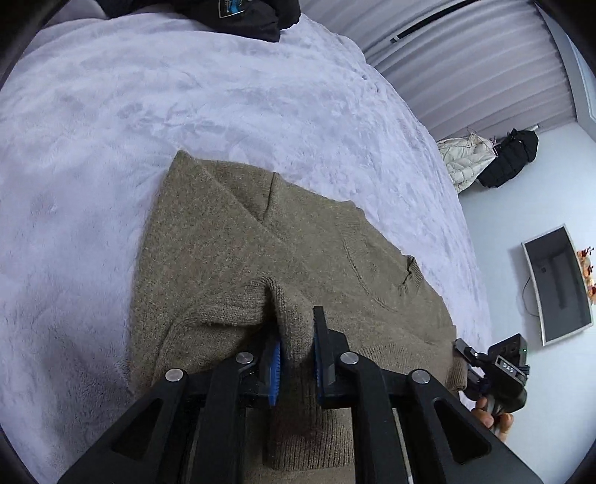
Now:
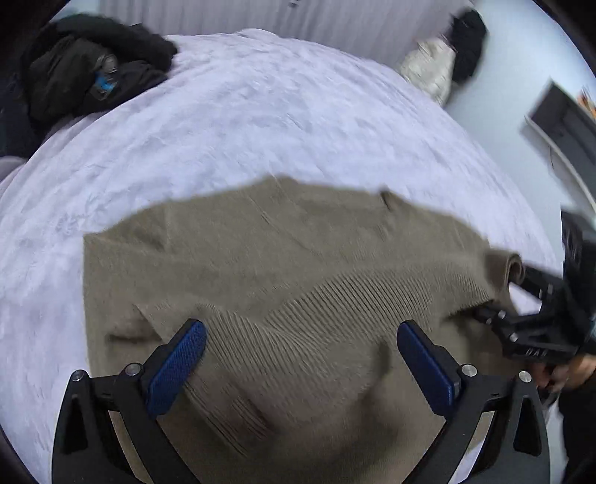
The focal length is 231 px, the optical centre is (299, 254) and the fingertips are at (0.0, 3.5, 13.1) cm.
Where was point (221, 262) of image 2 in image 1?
[310, 265]
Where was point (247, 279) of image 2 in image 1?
[325, 291]
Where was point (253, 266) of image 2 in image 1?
[330, 281]
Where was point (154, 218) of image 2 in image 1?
[260, 185]
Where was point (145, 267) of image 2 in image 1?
[248, 234]
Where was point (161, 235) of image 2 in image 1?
[262, 208]
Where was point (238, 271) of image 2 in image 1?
[321, 281]
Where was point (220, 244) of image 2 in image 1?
[311, 247]
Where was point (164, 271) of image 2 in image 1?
[266, 250]
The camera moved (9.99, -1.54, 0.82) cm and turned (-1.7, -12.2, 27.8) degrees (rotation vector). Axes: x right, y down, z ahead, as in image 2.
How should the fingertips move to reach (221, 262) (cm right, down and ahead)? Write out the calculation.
In image 1: (310, 265)
Lens distortion: small
Corrected for the turn = (310, 265) rotated by (1.7, 12.2, -27.8) degrees = (361, 240)
Parallax in x = 361 - 221 = 140 px
Pixels from centre = 361 - 299 = 62 px
Depth = (focal length * move right - pixels from centre * move ahead) / parallax = (231 * 9.99 - 62 * 0.82) / 140 = (2307.69 - 50.84) / 140 = 2256.85 / 140 = 16.1 cm
Right of the camera ≈ -5.7 cm
Down from the camera ≈ 0.6 cm
Offset = (right, down, depth) - fingertips = (-5.7, 0.6, 16.1) - (0.0, 3.5, 13.1) = (-5.7, -2.9, 3.0) cm
Between the fingers? no
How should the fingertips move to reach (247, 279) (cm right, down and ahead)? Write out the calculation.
In image 1: (325, 291)
Lens distortion: small
Corrected for the turn = (325, 291) rotated by (1.7, 12.2, -27.8) degrees = (388, 257)
Parallax in x = 388 - 247 = 141 px
Pixels from centre = 388 - 299 = 89 px
Depth = (focal length * move right - pixels from centre * move ahead) / parallax = (231 * 9.99 - 89 * 0.82) / 141 = (2307.69 - 72.98) / 141 = 2234.71 / 141 = 15.8 cm
Right of the camera = (x - centre x) * depth / focal length = (247 - 299) * 15.8 / 231 = -3.6 cm
Down from the camera = (y - centre y) * depth / focal length = (279 - 254) * 15.8 / 231 = 1.7 cm
Offset = (right, down, depth) - fingertips = (-3.6, 1.7, 15.8) - (0.0, 3.5, 13.1) = (-3.6, -1.8, 2.7) cm
Between the fingers? no
